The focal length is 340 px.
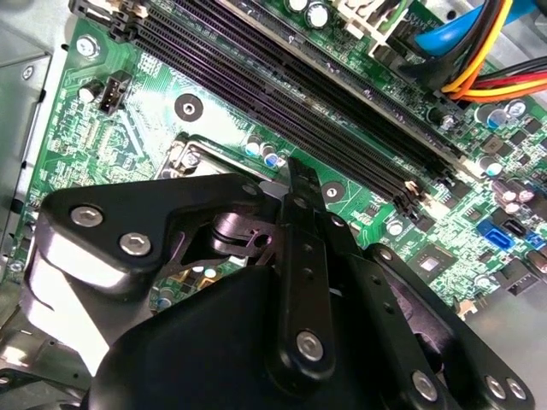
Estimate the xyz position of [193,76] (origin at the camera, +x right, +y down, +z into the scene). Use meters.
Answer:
(-0.031, -0.049, 0.131)

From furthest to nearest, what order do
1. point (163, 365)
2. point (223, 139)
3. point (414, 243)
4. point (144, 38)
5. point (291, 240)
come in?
1. point (414, 243)
2. point (223, 139)
3. point (144, 38)
4. point (291, 240)
5. point (163, 365)

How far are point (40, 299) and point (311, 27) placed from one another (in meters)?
0.118

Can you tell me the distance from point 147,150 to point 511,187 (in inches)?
6.48

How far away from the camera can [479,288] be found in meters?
0.193

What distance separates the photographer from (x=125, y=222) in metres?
0.076

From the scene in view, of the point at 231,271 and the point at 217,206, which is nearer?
the point at 217,206

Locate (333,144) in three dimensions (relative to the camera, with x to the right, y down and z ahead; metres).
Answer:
(0.026, -0.024, 0.144)

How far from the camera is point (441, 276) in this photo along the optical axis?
0.188m

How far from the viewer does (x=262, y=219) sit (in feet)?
0.378

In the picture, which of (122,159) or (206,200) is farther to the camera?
(122,159)

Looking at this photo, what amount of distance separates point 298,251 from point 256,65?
78 millimetres

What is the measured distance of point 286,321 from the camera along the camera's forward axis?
0.068m

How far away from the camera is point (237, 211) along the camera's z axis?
0.108 metres

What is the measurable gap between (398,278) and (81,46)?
143 millimetres

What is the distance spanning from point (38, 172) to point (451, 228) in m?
0.205

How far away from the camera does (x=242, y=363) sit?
6.3 centimetres

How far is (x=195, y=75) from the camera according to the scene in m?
0.130

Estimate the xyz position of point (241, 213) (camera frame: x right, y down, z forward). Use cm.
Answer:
(-1.0, 0.4, 11.0)

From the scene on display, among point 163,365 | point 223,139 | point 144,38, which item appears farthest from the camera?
point 223,139

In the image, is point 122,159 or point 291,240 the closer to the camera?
point 291,240

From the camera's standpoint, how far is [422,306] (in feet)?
0.344

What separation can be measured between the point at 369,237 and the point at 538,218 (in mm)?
82
